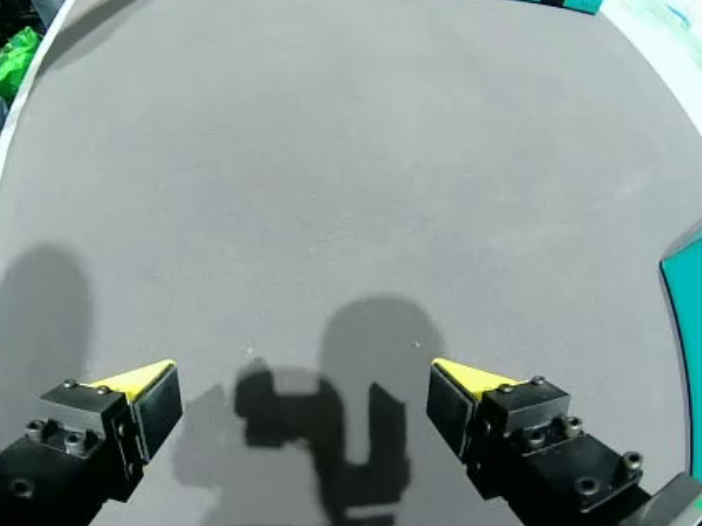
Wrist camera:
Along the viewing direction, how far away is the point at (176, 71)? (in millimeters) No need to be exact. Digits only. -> 271
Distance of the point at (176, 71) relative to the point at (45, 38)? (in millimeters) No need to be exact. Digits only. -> 370
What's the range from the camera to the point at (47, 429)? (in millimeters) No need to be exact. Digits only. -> 52
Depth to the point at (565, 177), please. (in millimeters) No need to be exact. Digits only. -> 257
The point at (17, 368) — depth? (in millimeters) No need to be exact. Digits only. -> 171
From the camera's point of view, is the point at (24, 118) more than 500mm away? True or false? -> False
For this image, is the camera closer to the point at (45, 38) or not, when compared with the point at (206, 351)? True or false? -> False
